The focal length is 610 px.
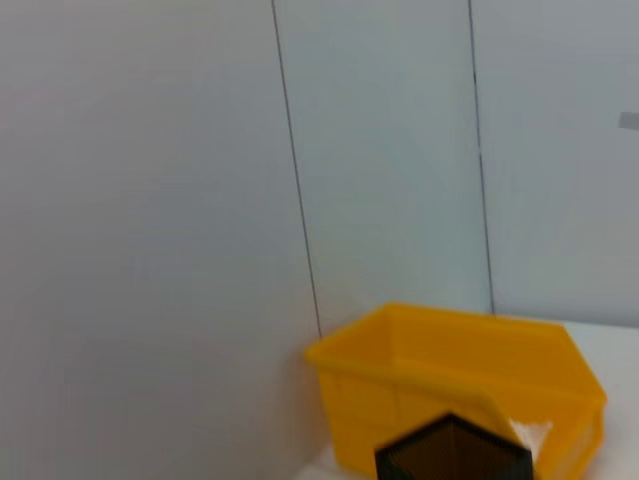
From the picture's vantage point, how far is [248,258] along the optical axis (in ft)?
1.733

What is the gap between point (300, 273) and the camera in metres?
0.581

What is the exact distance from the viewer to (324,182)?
606 millimetres

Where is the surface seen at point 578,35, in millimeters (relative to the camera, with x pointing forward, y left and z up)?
(764, -330, 258)

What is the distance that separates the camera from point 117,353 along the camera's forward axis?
1.427 feet

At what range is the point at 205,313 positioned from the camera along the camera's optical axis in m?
0.494

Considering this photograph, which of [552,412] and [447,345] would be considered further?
[447,345]

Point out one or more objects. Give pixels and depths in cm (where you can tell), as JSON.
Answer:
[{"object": "trash can", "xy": [448, 380]}, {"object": "pen holder", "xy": [448, 454], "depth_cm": 43.8}]

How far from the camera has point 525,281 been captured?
87.8 centimetres

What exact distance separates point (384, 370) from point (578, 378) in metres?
0.171

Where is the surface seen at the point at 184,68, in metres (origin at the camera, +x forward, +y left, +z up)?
(0.468, 0.098, 0.133)

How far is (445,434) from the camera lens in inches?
17.18

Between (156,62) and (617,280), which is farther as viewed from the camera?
(617,280)

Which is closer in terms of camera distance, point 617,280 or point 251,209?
point 251,209

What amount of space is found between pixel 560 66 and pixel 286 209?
0.450 metres

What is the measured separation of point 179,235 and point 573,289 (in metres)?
0.598

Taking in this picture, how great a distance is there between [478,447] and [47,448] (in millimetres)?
287

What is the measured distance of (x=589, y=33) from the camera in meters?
0.757
